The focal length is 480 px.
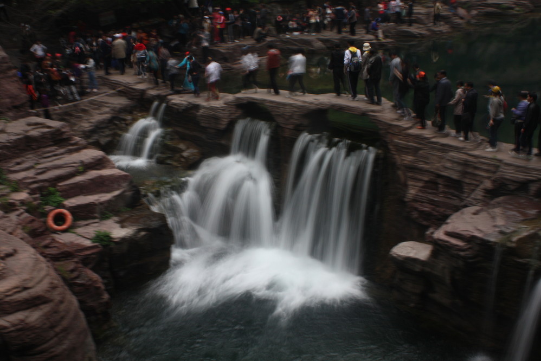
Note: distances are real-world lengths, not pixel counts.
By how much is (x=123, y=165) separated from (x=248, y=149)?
4.15 m

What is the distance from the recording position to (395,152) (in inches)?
429

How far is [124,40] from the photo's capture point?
1988cm

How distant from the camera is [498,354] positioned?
8789 millimetres

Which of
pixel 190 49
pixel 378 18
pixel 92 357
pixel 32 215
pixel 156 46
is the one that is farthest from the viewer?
pixel 378 18

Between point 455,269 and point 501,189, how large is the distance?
180cm

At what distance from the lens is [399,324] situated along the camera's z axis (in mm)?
9758

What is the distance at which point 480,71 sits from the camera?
2044 centimetres

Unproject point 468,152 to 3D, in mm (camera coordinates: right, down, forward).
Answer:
(3943, -566, 9555)

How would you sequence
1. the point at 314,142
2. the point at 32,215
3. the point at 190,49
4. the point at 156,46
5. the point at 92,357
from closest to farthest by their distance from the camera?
1. the point at 92,357
2. the point at 32,215
3. the point at 314,142
4. the point at 156,46
5. the point at 190,49

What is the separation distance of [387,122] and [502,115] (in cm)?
250

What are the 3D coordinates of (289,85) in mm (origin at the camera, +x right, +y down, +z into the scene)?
(635, -3232, 16312)

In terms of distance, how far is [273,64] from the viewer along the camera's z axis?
14.0 meters

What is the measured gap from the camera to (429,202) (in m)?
10.2

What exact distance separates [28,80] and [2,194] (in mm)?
5853

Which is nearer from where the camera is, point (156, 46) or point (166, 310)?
point (166, 310)

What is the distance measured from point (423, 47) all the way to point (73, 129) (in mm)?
18743

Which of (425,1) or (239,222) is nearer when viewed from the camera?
(239,222)

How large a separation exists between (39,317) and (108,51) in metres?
14.2

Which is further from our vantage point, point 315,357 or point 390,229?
point 390,229

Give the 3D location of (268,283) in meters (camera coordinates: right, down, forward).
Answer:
(-0.06, 2.41, 11.24)

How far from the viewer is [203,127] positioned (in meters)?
15.4

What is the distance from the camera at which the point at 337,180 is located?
11562 mm
